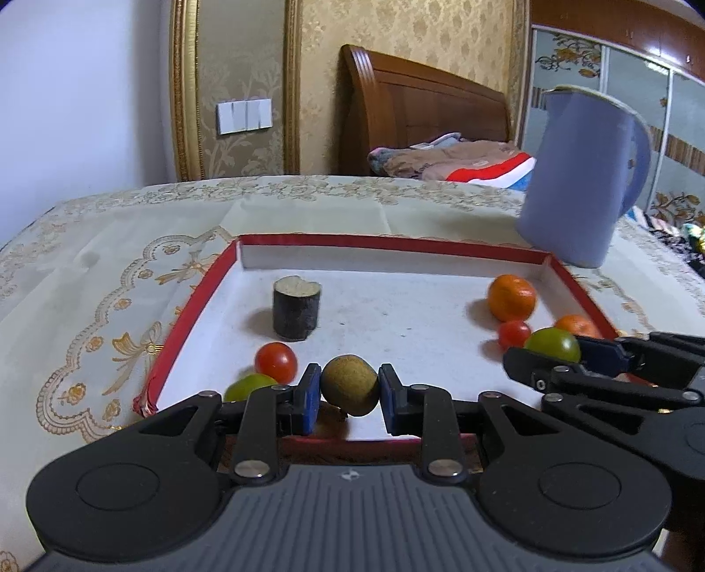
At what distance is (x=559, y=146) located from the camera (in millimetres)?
326

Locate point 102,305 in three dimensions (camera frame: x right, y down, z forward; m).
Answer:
(-0.231, 0.012, 0.246)

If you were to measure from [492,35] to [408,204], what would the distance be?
2279mm

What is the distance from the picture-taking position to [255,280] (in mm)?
284

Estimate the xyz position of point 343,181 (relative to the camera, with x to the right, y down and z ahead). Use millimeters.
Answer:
(-10, -193, 551)

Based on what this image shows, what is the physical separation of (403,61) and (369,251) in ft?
4.203

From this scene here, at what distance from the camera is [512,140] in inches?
86.69

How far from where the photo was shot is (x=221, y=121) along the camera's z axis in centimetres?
75.2

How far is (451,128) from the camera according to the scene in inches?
59.13

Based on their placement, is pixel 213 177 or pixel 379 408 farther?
pixel 213 177

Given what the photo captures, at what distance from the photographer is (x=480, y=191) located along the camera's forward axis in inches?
22.50

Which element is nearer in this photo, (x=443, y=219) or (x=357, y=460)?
(x=357, y=460)

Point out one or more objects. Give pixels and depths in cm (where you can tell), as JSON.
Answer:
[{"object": "red cherry tomato", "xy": [276, 362], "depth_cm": 18.4}, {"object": "brown round fruit", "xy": [349, 385], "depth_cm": 13.7}, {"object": "red-rimmed white tray", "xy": [397, 243], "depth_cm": 29.4}, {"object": "green tomato", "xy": [247, 387]}]

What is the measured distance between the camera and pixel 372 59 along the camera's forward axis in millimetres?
1013

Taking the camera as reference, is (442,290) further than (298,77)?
No

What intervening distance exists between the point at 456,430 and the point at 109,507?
0.080 metres

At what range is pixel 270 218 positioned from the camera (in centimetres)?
40.2

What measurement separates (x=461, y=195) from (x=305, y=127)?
702 millimetres
